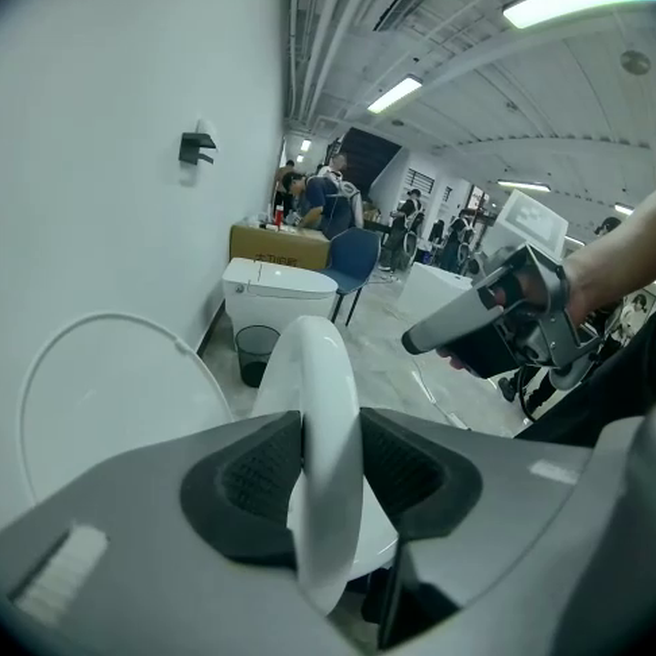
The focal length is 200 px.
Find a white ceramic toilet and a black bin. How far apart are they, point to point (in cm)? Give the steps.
White ceramic toilet: at (265, 293), depth ≈ 101.9 cm
Black bin: at (255, 342), depth ≈ 109.7 cm
Difference across the image ≈ 27.6 cm
Depth difference = 109.7 - 101.9 = 7.8 cm
Distance = √(difference across the image² + depth difference²) = √(27.6² + 7.8²) = 28.7 cm
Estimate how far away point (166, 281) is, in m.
0.629
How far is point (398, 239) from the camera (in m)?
3.715
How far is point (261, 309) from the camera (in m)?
1.059
